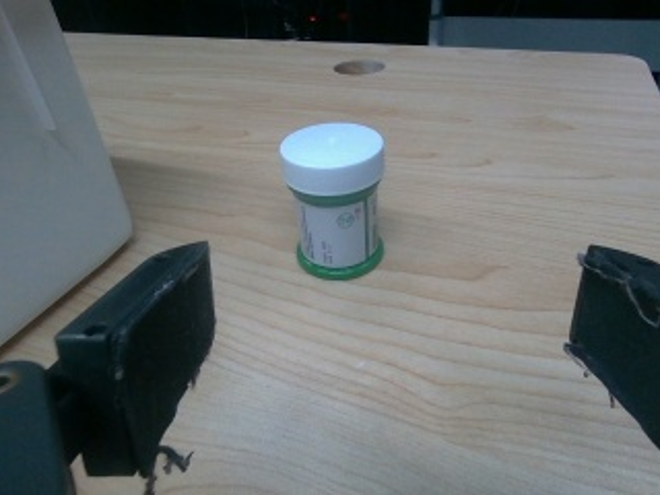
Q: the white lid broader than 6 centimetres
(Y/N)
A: N
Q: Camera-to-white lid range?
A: 16.8 centimetres
